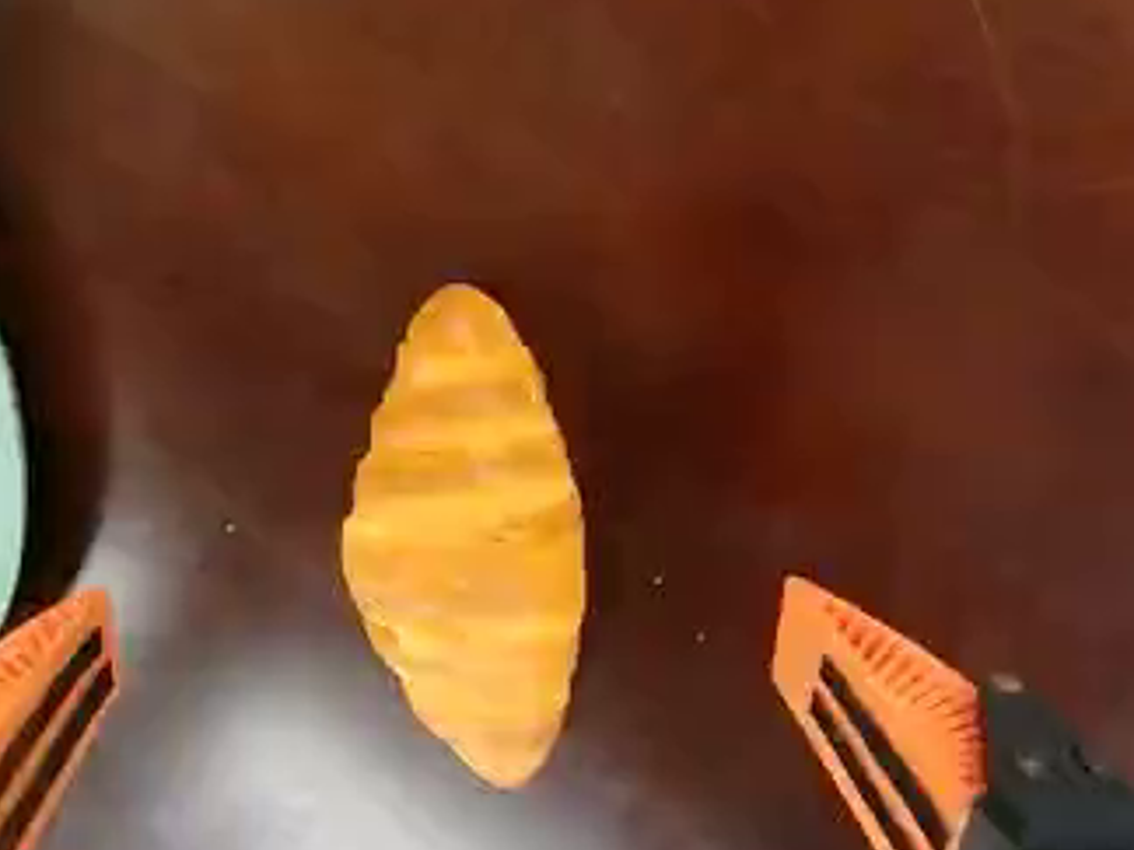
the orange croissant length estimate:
0.13m
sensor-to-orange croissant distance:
0.21m
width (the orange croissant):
0.06m
